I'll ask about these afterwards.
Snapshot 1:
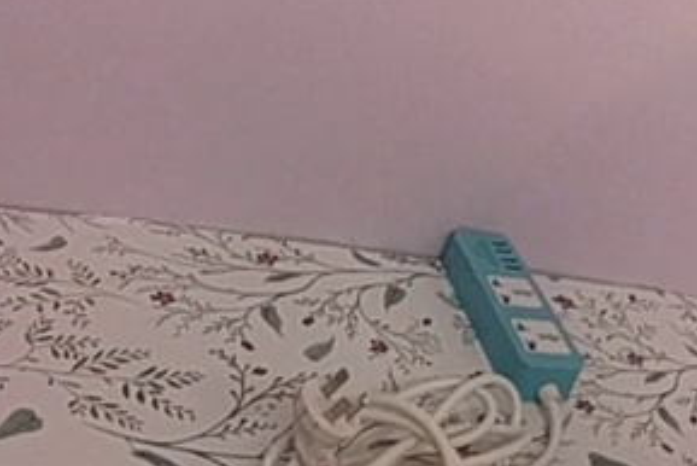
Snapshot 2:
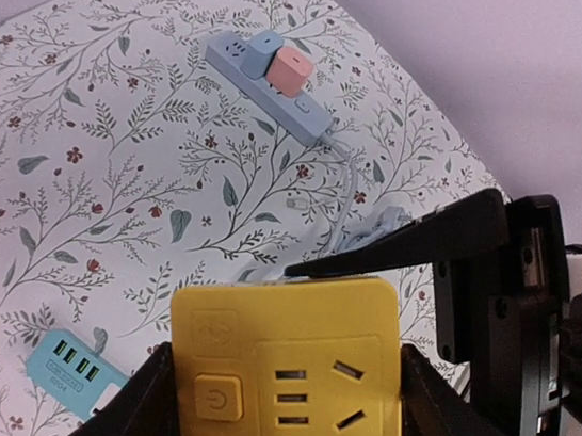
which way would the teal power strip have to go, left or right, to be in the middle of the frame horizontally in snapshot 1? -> left
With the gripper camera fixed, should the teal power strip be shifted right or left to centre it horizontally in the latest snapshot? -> right
